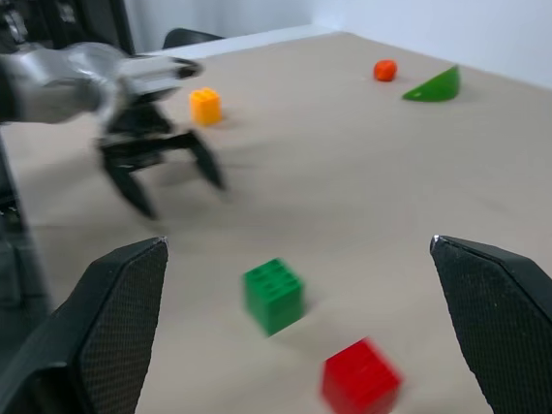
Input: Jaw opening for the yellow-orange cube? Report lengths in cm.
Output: 4.3 cm
